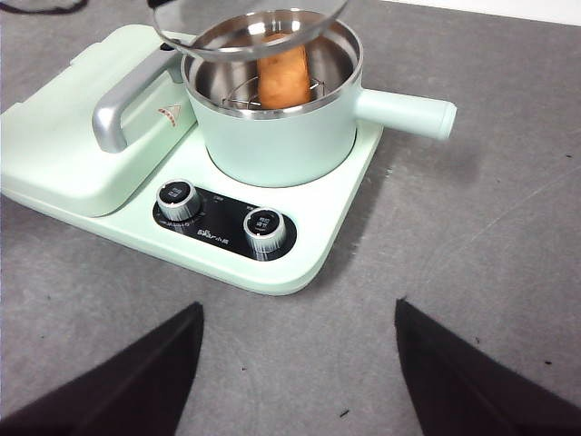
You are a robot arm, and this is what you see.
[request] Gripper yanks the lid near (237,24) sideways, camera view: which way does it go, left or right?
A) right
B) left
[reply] A) right
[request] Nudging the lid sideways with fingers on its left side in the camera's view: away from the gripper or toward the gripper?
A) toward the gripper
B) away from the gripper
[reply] A) toward the gripper
